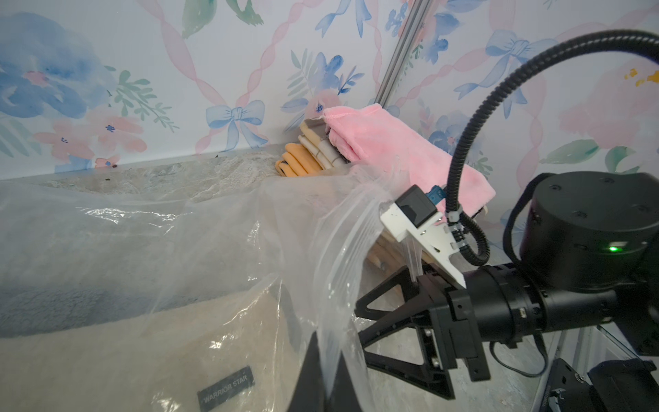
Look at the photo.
(1) Let me know whether the spot at pixel (85, 121) is farther from the camera than 25 in.
Solution: no
(2) Let me know whether the spot at pixel (596, 104) is farther from the camera than 39 in.
Solution: no
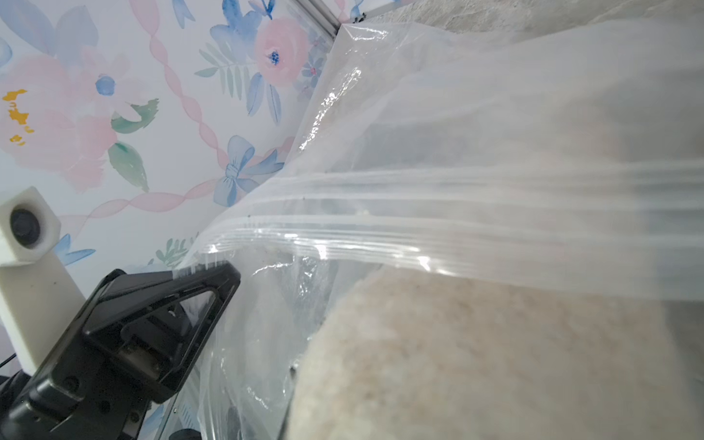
(3) Let me know whether the spot at pixel (52, 341) is farther from the camera than 15 in.
Solution: no
(4) Let me know whether the spot at pixel (228, 148) is farther from the camera than 10 in.
Solution: yes
